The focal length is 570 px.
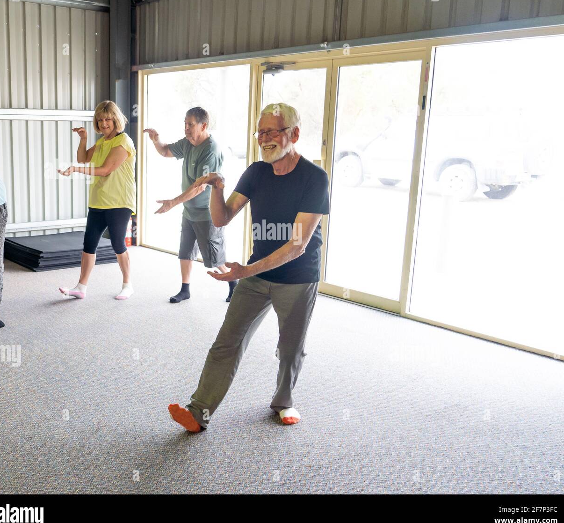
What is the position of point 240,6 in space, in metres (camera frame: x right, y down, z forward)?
(-0.43, -2.59, 5.73)

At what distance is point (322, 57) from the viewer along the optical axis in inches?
201

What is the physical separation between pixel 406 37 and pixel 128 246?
14.5 ft

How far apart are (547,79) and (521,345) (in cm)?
296

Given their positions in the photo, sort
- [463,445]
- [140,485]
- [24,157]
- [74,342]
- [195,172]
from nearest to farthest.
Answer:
1. [140,485]
2. [463,445]
3. [74,342]
4. [195,172]
5. [24,157]

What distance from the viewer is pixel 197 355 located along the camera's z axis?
3.87 metres

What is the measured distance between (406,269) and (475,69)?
2.36 metres

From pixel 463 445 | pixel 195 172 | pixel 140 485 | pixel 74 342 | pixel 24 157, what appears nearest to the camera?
pixel 140 485

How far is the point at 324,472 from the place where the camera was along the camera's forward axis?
101 inches

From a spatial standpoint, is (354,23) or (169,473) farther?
(354,23)

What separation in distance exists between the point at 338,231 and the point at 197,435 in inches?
123

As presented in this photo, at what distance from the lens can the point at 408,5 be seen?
440 cm

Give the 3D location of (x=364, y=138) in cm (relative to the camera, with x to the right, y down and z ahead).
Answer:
(74, -110, 508)

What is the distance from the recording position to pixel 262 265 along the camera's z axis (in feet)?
8.28

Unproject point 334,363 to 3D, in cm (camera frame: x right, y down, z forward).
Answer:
(36, 69, 387)

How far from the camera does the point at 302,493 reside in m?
2.41

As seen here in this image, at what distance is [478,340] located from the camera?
14.5ft

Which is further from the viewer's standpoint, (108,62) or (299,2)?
(108,62)

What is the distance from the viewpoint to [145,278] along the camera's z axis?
5795mm

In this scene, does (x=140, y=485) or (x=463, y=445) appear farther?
(x=463, y=445)

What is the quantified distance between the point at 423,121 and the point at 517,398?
224 cm

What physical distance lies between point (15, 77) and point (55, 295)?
295 centimetres

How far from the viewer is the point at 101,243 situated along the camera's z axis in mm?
6631
